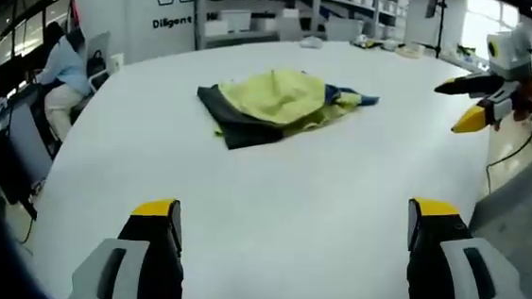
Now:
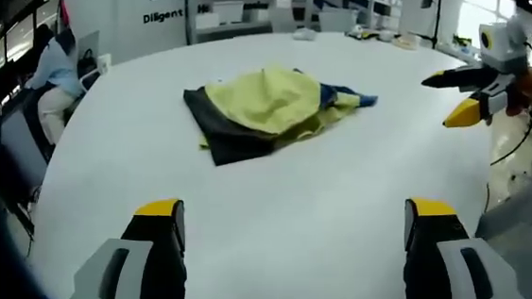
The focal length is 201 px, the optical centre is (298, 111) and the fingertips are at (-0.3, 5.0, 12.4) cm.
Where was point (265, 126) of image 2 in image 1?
[275, 117]
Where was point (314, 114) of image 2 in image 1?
[319, 109]
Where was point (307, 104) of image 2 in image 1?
[313, 100]
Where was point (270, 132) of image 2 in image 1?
[279, 122]
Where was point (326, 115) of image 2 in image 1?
[330, 111]
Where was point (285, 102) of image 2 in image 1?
[293, 98]
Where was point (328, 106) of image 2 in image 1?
[332, 102]
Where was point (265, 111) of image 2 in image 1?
[274, 105]
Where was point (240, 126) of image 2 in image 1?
[251, 118]
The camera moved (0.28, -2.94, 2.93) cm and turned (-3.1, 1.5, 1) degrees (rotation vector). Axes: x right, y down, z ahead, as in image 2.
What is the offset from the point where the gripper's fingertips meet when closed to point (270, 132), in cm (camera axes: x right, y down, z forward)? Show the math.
Match in image 1: (279, 122)
Lens distortion: small
Corrected for the turn = (279, 122) rotated by (3.1, -1.5, -1) degrees = (274, 112)
Parallax in y = 112 - 132 = -20 px
Pixels from centre = 112 - 111 = 1 px
Depth = (focal length · move down - pixels from centre · move ahead) / parallax = (201 · (-2.94) - 1 · 2.93) / (-20) = (-590.94 - 2.93) / (-20) = -593.87 / (-20) = 29.7 cm
Right of the camera = (x - centre x) · depth / focal length = (270 - 298) · 29.7 / 201 = -4.1 cm
Down from the camera = (y - centre y) · depth / focal length = (132 - 111) · 29.7 / 201 = 3.1 cm
From the fingertips = (right, down, depth) - fingertips = (-4.1, 3.1, 29.7) - (-0.3, 5.0, 12.4) = (-3.8, -1.9, 17.3) cm
Is that point where the fingertips would close? no
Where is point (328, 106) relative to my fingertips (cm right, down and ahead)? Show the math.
Match in image 1: (332, 102)
Lens distortion: small
Corrected for the turn = (332, 102) rotated by (3.1, -1.5, -1) degrees = (326, 91)
Parallax in y = 91 - 106 = -15 px
Pixels from centre = 91 - 111 = -20 px
Depth = (focal length · move down - pixels from centre · move ahead) / parallax = (201 · (-2.94) - (-20) · 2.93) / (-15) = (-590.94 - (-58.6)) / (-15) = -532.34 / (-15) = 35.5 cm
Right of the camera ≈ 5.4 cm
Down from the camera ≈ -1.0 cm
From the fingertips = (right, down, depth) - fingertips = (5.4, -1.0, 35.5) - (-0.3, 5.0, 12.4) = (5.7, -6.0, 23.1) cm
Is that point where the fingertips would close? no
